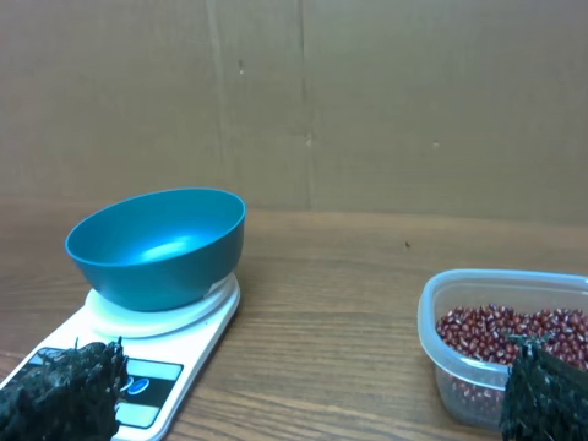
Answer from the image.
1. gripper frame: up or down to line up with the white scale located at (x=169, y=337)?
Down.
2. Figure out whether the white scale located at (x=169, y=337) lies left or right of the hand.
Left.
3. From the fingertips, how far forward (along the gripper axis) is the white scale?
0.202 meters.
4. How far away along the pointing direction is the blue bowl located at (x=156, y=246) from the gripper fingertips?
0.324 meters.
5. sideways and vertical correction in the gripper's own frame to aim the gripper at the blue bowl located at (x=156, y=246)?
0.189 meters left, 0.145 meters down.
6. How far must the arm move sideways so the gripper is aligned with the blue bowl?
0.189 meters left.
